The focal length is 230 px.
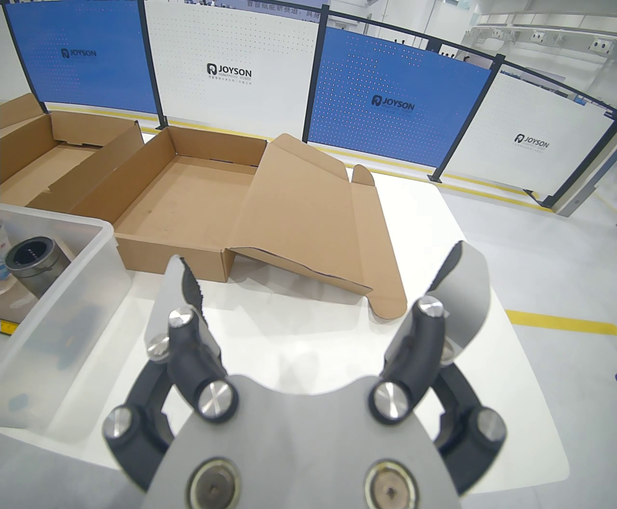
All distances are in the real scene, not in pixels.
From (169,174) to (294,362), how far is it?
43.1 cm

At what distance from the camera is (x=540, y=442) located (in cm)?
23.0

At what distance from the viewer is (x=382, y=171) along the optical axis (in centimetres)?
228.5

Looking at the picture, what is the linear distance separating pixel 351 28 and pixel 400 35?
15.97 inches

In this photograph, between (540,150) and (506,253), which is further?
(540,150)

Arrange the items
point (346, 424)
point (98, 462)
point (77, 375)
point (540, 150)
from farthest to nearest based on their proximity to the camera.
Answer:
point (540, 150) → point (77, 375) → point (98, 462) → point (346, 424)

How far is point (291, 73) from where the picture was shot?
1.950 metres

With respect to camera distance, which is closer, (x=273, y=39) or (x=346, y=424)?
(x=346, y=424)

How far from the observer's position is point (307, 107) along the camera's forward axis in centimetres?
212.9

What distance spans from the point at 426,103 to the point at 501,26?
4.440 feet

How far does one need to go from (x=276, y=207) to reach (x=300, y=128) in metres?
2.209

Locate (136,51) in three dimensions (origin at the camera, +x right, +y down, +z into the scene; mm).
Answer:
(-1532, -1717, 1890)

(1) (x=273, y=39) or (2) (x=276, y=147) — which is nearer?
(2) (x=276, y=147)

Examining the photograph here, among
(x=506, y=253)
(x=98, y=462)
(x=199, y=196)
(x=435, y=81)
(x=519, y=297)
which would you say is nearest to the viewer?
(x=98, y=462)

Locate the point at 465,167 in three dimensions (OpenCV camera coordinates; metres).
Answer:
(1.634, -0.797, 2.336)

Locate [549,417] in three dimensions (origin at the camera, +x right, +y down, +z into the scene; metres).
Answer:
(0.296, 0.212, 0.250)

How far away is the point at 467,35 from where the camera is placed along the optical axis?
2212mm

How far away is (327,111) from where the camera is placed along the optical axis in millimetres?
2143

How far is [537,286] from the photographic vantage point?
1.512 m

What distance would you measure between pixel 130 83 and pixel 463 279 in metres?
3.093

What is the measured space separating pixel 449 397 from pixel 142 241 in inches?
12.26

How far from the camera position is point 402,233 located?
0.446 m

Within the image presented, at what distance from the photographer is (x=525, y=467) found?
0.212 m
